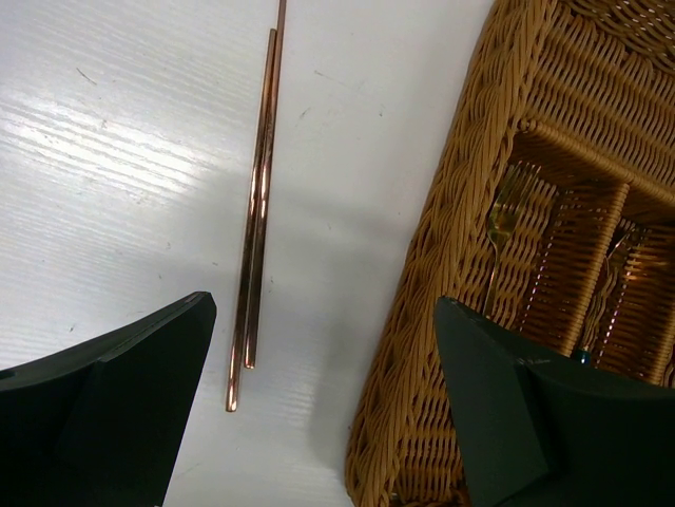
Prompt: Where along the depth axis is the point at (379, 124), counting from the camera?
Response: 26.3 centimeters

Prompt: Estimate depth: the point at (185, 93).
Response: 22.8 centimeters

Prompt: What's the range from the camera to the point at (128, 331)?
Response: 10.4 centimeters

Prompt: From where this photo was taken, how far away is the point at (288, 31)?
Response: 24.0 centimeters

Prompt: Report the depth value at the point at (69, 231).
Response: 22.0 centimeters

Prompt: Can you measure the point at (509, 123) to the point at (379, 124)?
Response: 7.9 centimeters

